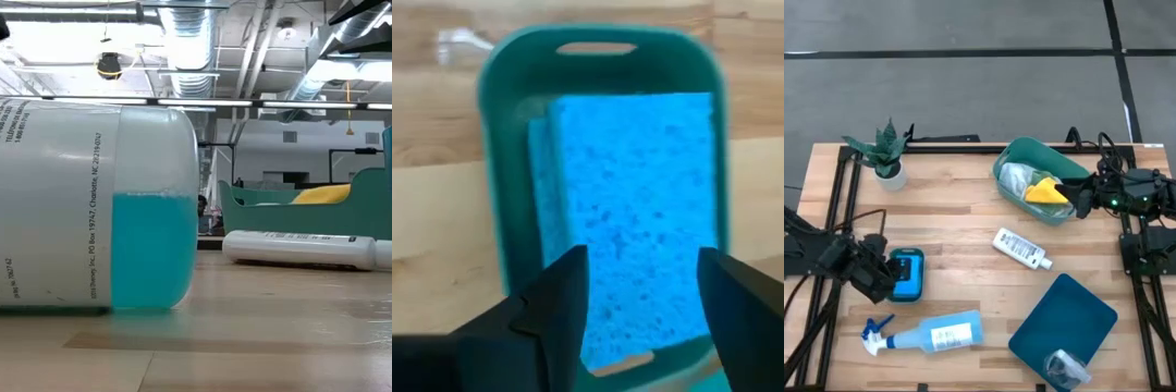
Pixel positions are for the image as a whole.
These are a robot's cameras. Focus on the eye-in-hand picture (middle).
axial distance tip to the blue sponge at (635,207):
3.0 cm
